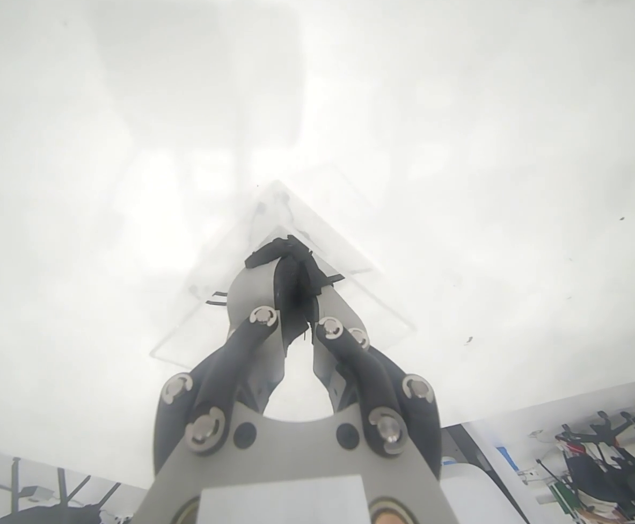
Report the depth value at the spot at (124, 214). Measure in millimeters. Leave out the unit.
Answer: 113
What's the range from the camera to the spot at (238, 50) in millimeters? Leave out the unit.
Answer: 86
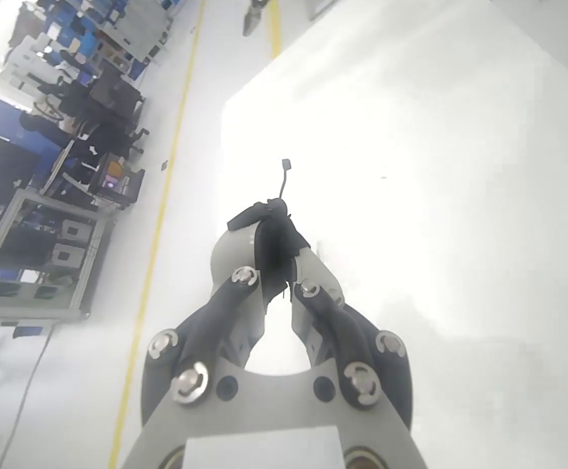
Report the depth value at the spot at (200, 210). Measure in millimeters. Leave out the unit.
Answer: 1784
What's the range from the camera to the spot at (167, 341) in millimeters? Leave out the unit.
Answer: 73
